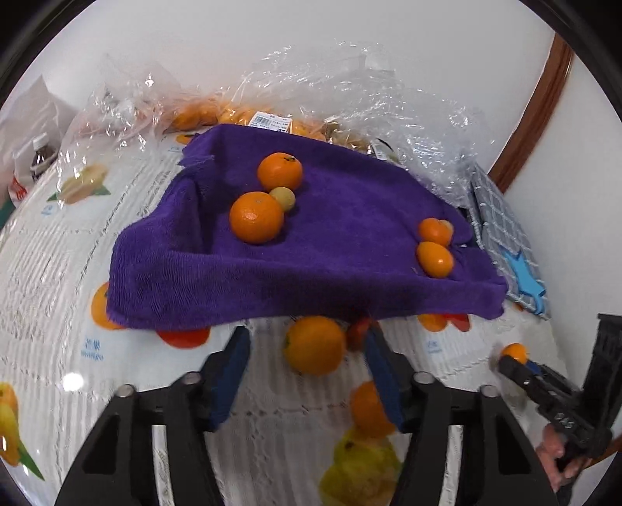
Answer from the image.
### How far is pixel (436, 339) from me, looking through this camera in inches?
7.1 inches or so.

### distance from pixel (362, 223) to pixel (299, 417) in inches?
Close to 7.5 inches.

### From where the camera is, is pixel (240, 313) the more distant one compared to pixel (201, 126)? Return a boolean.
false

### What's the distance from my viewpoint to pixel (299, 417) in inches?
I'd estimate 4.5 inches.

